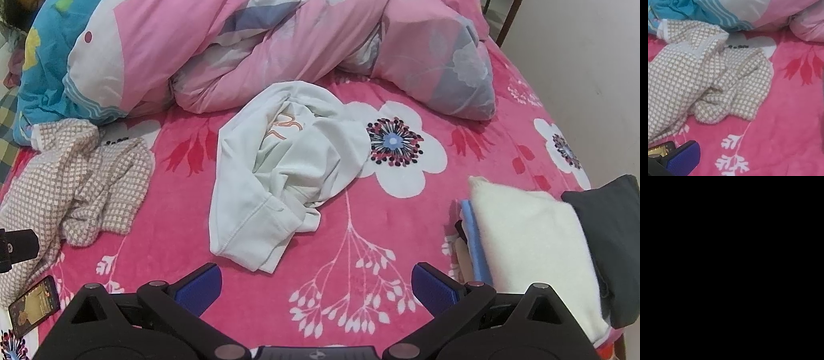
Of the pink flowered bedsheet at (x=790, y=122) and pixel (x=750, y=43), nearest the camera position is the pink flowered bedsheet at (x=790, y=122).
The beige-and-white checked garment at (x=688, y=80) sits 43.7 centimeters from the camera.
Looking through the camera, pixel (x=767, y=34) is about 61.0 centimeters away.
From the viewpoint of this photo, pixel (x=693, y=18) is 58.2 centimeters away.
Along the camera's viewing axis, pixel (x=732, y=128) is 47.6 centimeters out.
